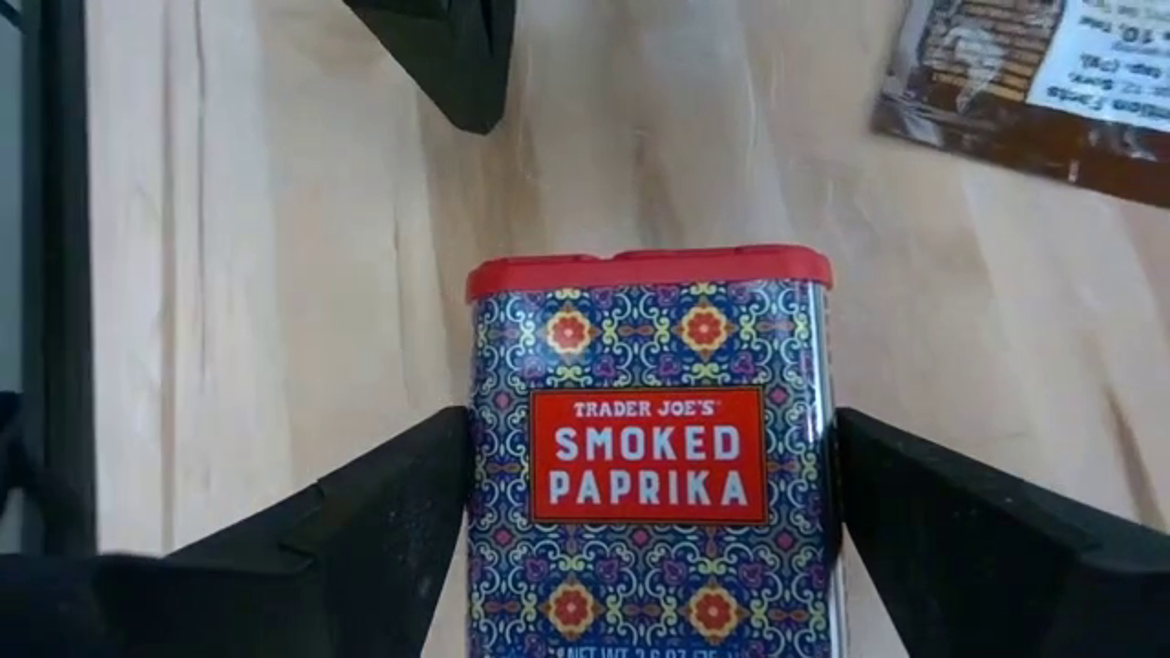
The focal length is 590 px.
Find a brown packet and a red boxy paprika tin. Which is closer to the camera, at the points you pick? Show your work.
Brown packet: pixel (1026, 84), depth: about 13.7 cm
Red boxy paprika tin: pixel (651, 521), depth: about 9.0 cm
Comparison: 9.0 < 13.7
Closer: red boxy paprika tin
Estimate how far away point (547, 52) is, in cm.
14.8
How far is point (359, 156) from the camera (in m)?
0.15
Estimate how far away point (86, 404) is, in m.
0.14
